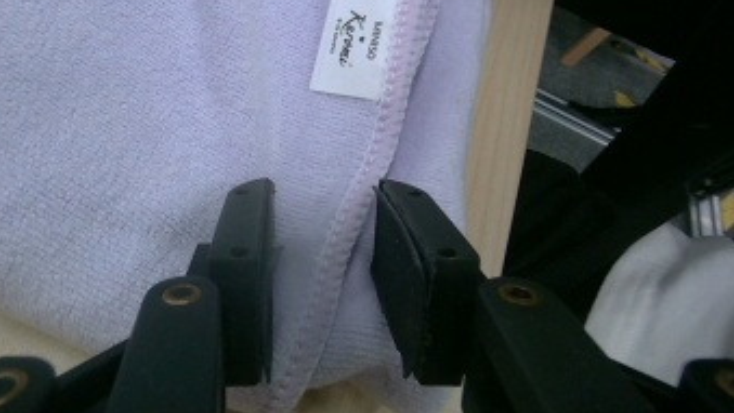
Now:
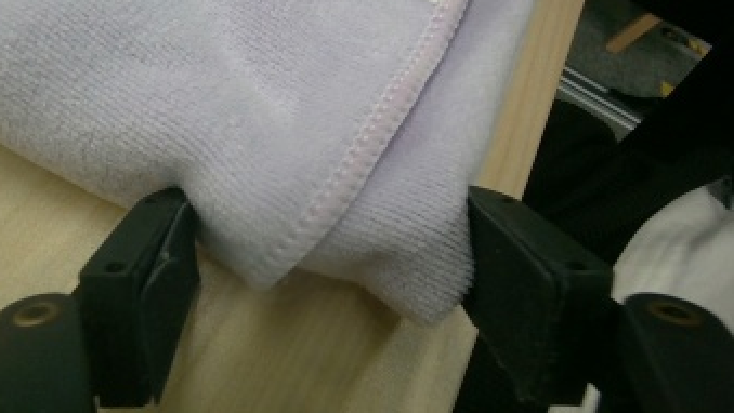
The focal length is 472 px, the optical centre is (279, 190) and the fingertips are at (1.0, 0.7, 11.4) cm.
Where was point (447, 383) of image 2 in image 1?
out of view
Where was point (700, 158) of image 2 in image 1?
[659, 195]
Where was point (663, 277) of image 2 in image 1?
[637, 324]
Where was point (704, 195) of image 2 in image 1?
[668, 230]
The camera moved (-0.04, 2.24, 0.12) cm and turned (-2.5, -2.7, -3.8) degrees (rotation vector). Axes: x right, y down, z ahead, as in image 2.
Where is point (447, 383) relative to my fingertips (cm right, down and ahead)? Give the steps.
Match in image 1: out of view, so can't triangulate
Depth by eye: about 12.6 cm
Right of the camera = (x - centre x) * depth / focal length = (447 - 279) * 12.6 / 472 = 4.5 cm
Down from the camera = (y - centre y) * depth / focal length = (383 - 190) * 12.6 / 472 = 5.2 cm
From the fingertips = (right, down, depth) - fingertips = (4.5, 5.2, 12.6) - (1.0, 0.7, 11.4) = (3.5, 4.5, 1.2) cm
Between the fingers? no
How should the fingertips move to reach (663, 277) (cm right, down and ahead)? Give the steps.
Match in image 1: (637, 324)
Lens distortion: small
Corrected for the turn = (637, 324) rotated by (2.5, 2.7, 3.8) degrees = (659, 331)
Parallax in y = 331 - 277 = 54 px
Pixels from centre = 331 - 190 = 141 px
Depth = (focal length * move down - pixels from centre * move ahead) / parallax = (472 * 2.24 - 141 * 0.12) / 54 = (1057.28 - 16.92) / 54 = 1040.36 / 54 = 19.3 cm
Right of the camera: about 15.9 cm
Down from the camera: about 3.6 cm
From the fingertips = (right, down, depth) - fingertips = (15.9, 3.6, 19.3) - (1.0, 0.7, 11.4) = (14.9, 2.9, 7.9) cm
Between the fingers? no
